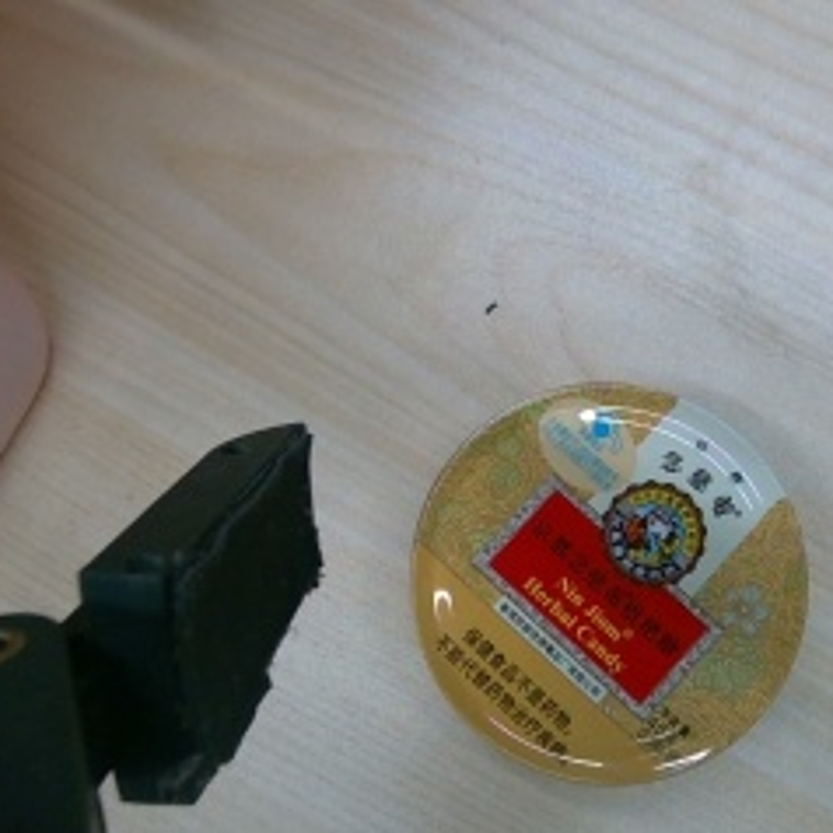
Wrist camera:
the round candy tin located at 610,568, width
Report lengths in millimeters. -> It's about 69mm across.
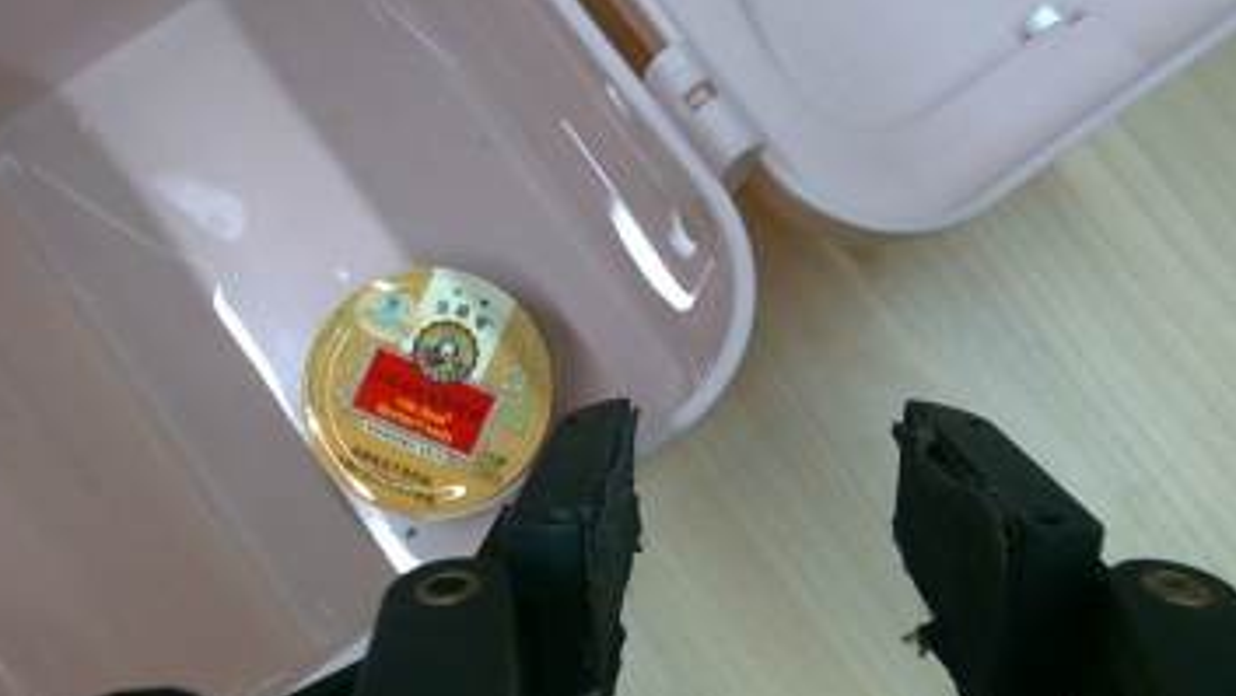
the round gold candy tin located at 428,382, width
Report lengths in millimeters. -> It's about 68mm across.
